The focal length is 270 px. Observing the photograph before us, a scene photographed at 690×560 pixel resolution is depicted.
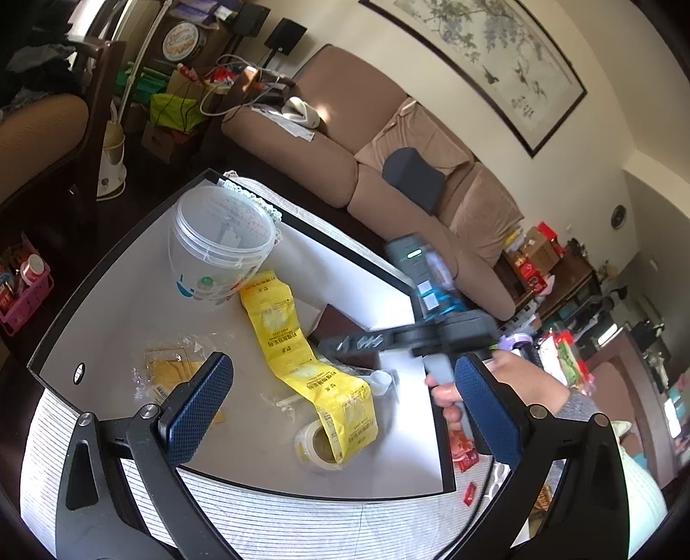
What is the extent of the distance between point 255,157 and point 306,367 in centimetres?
90.5

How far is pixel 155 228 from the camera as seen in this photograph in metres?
0.201

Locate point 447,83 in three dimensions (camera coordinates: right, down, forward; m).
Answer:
(0.692, -1.285, 1.306)

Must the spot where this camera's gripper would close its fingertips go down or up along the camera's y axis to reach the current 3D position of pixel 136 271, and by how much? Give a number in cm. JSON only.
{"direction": "up", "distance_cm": 4.1}

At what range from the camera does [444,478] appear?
0.603 ft

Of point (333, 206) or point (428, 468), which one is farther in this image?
point (333, 206)

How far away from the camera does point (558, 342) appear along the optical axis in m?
0.680

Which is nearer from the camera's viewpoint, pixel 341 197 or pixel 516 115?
pixel 341 197

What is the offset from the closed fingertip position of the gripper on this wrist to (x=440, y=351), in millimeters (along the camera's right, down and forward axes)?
(78, 24, 66)

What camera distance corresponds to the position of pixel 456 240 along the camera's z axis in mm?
1476

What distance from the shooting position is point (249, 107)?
865 millimetres

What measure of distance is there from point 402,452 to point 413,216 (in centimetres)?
110.5

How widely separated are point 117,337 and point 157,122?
1170 millimetres

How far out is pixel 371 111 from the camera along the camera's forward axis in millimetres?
1271

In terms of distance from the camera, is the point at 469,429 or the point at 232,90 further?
the point at 232,90

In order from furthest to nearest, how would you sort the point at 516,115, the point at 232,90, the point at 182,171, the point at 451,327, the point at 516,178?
1. the point at 516,178
2. the point at 516,115
3. the point at 182,171
4. the point at 232,90
5. the point at 451,327

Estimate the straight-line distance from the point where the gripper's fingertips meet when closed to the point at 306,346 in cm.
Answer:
18.9

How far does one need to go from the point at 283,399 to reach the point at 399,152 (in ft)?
4.483

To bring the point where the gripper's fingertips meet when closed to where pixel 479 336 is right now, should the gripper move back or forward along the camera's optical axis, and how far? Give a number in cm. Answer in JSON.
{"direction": "forward", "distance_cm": 4.5}

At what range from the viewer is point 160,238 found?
0.224 metres

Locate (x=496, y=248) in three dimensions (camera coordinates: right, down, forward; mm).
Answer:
(1103, -212, 1677)

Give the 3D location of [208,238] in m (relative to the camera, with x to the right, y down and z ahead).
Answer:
(-0.121, -0.036, 0.218)

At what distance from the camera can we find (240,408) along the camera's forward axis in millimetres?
239

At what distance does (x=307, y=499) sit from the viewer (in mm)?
116

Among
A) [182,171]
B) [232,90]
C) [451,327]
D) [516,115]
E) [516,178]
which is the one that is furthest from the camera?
[516,178]

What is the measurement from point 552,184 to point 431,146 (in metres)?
1.359

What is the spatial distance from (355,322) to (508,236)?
6.636 ft
